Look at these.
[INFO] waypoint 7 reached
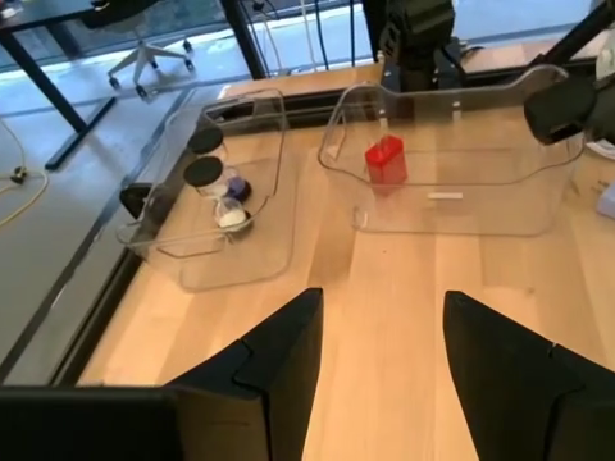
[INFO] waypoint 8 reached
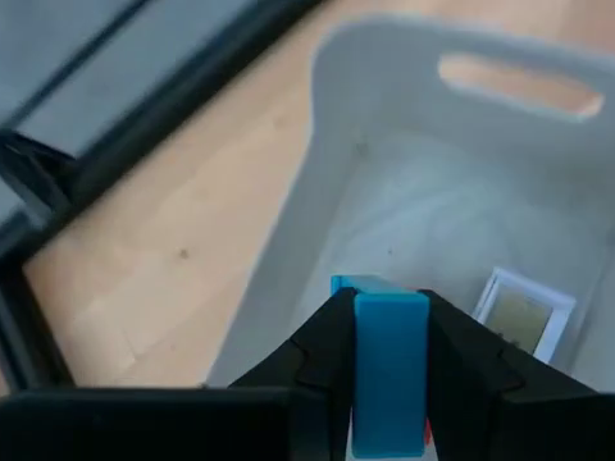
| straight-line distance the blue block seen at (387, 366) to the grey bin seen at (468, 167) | 0.145 m |
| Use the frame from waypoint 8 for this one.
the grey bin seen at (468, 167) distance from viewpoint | 0.201 m |
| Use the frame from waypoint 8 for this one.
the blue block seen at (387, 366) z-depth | 0.086 m |
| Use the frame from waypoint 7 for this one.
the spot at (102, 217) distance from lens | 2.220 m |
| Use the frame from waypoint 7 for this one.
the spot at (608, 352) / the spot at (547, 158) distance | 0.247 m |
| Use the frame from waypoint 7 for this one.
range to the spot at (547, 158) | 0.478 m |
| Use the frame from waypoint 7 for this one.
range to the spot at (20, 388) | 0.038 m |
